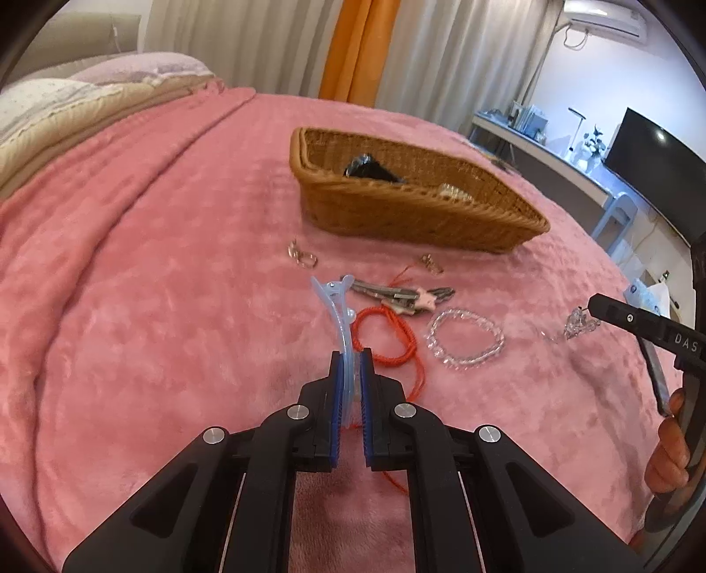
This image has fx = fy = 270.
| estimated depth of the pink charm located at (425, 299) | 18.7 centimeters |
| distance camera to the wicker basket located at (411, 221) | 22.3 centimeters |
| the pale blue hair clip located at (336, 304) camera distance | 13.4 centimeters |
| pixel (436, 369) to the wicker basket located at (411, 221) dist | 12.8 centimeters |
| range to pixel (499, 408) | 14.0 centimeters |
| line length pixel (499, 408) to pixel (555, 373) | 8.1 centimeters |
